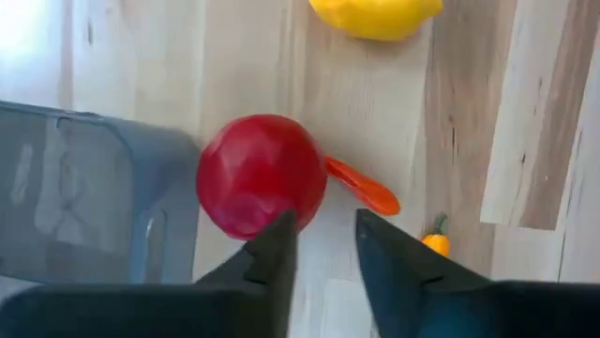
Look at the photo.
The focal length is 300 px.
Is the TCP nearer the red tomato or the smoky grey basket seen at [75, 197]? red tomato
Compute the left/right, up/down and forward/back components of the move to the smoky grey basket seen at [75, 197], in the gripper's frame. left 6.5 inches / down 1.3 inches / forward 3.6 inches
